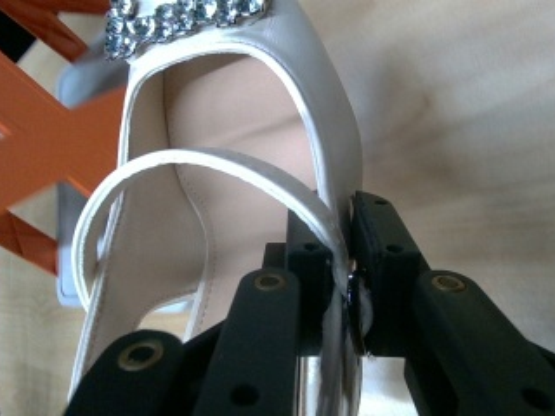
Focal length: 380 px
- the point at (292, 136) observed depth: 14.4 cm
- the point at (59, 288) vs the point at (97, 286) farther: the point at (59, 288)
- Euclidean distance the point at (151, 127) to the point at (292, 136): 5.3 cm
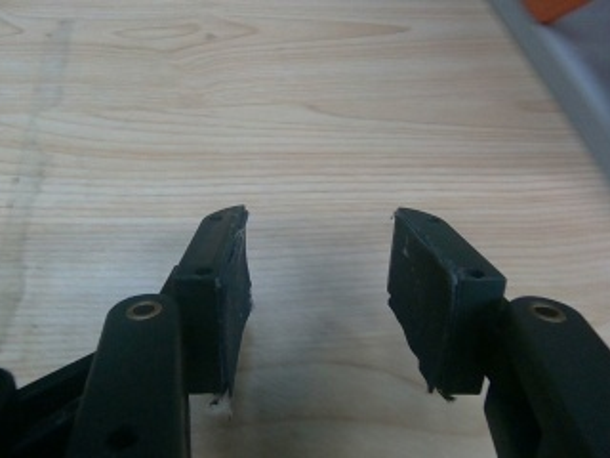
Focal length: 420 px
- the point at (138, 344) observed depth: 6.1 cm
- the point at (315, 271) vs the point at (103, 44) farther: the point at (103, 44)
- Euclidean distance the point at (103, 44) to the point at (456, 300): 17.0 cm
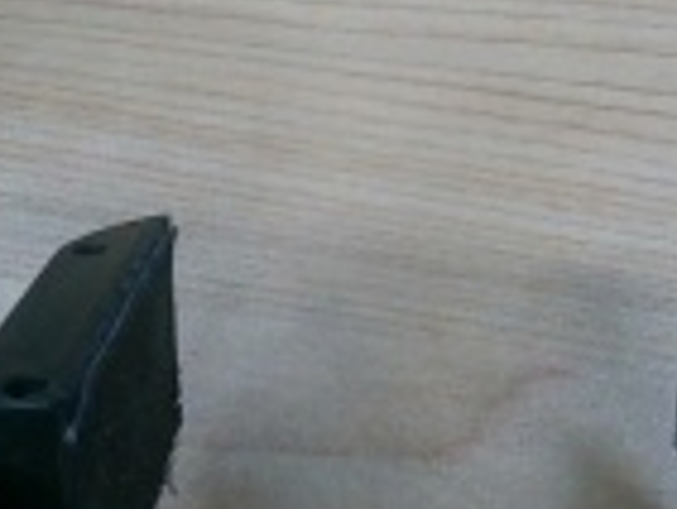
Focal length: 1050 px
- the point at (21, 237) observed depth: 13.3 cm
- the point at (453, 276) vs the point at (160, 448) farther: the point at (453, 276)
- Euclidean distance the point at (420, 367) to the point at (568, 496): 2.2 cm
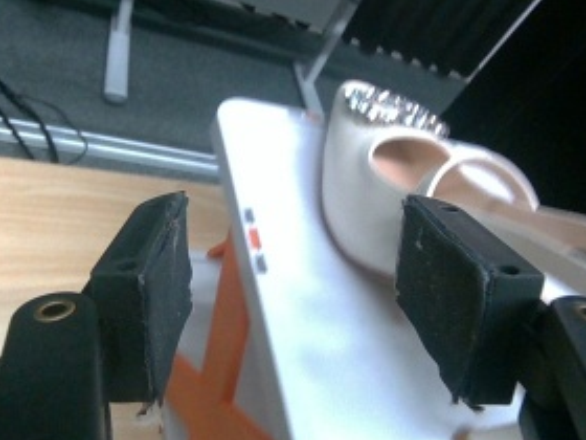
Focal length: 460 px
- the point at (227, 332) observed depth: 21.3 cm
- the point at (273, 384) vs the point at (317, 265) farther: the point at (317, 265)
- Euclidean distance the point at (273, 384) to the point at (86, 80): 141.9 cm
